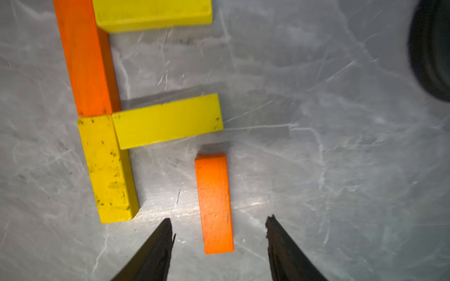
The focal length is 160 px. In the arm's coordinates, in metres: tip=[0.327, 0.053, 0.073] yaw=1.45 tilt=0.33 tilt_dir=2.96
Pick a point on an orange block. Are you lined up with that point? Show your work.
Orange block: at (214, 202)
Going straight down, the gripper lands at: (220, 189)
Offset right in the picture ~ -0.006 m
Offset up in the picture ~ -0.012 m
Picture right, in the arm's axes = (cos(yaw), sin(yaw)) = (cos(1.45), sin(1.45)) = (0.121, 0.993)
Picture up, in the arm's axes = (-sin(yaw), cos(yaw)) = (-0.993, 0.121)
Move = offset right * picture right + offset up * picture up = -0.006 * (0.121, 0.993) + (-0.012) * (-0.993, 0.121) = (0.011, -0.007) m
Target = tip + move = (0.327, 0.053) + (0.011, -0.007) = (0.338, 0.046) m
Length of the move = sqrt(0.011**2 + (-0.007)**2) = 0.013 m
Lined up (within 0.02 m)? 0.013 < 0.02, so yes
